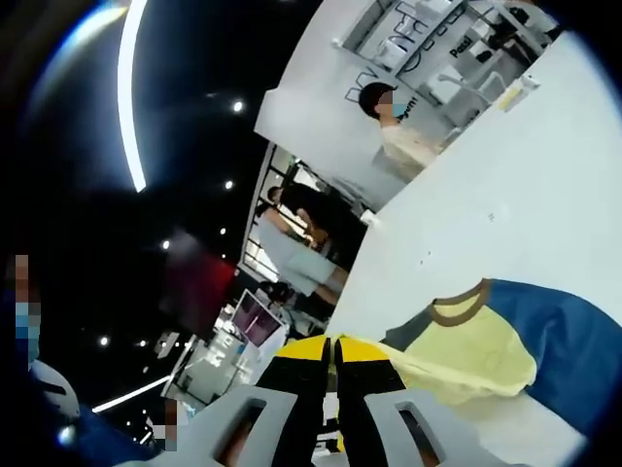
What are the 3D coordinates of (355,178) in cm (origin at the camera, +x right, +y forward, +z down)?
(44.3, 267.5, -87.9)

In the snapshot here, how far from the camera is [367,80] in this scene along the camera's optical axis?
1.865 m

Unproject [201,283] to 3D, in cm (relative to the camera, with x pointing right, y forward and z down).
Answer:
(-53.5, 78.9, 17.8)

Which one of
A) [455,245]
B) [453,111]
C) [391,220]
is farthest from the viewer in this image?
[453,111]

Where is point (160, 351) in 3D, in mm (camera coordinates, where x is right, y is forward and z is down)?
(-3896, 3292, 2608)

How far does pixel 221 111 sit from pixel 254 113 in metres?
0.640

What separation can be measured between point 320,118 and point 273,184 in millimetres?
2185

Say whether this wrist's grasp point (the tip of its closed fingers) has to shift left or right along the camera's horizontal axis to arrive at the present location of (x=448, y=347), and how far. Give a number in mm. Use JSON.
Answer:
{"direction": "right", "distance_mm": 204}

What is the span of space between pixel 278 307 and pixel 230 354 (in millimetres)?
2795

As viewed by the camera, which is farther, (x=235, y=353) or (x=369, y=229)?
(x=235, y=353)

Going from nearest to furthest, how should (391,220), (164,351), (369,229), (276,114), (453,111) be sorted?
(391,220)
(369,229)
(453,111)
(276,114)
(164,351)

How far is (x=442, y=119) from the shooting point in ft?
5.891

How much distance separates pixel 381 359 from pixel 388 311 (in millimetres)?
487

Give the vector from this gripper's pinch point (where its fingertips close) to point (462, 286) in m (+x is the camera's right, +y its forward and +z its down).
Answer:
(0.265, 0.207, 0.030)

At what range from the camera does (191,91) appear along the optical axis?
5.086 ft

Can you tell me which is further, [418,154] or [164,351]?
[164,351]

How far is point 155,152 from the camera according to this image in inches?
69.16

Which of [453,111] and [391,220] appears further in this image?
[453,111]

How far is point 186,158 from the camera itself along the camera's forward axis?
2.285 m

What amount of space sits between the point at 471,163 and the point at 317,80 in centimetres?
244.7

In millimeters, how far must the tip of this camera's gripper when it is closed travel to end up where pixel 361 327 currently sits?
517

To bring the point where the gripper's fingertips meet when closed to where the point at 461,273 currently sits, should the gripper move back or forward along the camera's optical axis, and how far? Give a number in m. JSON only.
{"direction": "forward", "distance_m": 0.228}

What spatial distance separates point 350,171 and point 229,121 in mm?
1954

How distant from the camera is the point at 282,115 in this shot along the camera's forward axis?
2.463 meters

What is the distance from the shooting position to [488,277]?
0.920 ft

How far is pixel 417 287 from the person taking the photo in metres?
0.471

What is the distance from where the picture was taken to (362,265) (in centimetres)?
91.7
